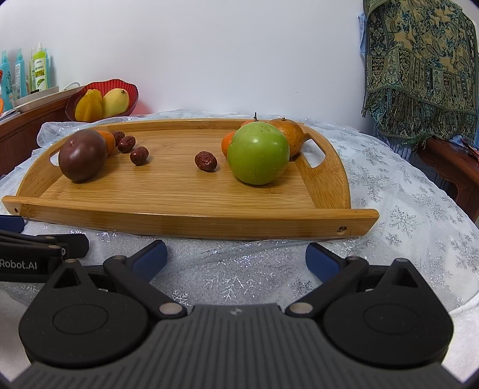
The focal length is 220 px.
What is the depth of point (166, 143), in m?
0.31
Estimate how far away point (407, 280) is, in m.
0.07
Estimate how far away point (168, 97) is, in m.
0.65
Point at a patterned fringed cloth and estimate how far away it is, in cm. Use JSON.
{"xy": [409, 111], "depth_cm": 48.8}
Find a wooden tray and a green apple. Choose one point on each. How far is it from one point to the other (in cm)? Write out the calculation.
Wooden tray: pixel (165, 196), depth ~ 19.6 cm
Green apple: pixel (258, 149), depth ~ 18.6 cm
Difference across the image ~ 9.3 cm
Depth difference = 19.6 - 18.6 = 1.0 cm
Total distance = sqrt(difference across the image**2 + depth difference**2) = sqrt(9.3**2 + 1.0**2) = 9.4 cm
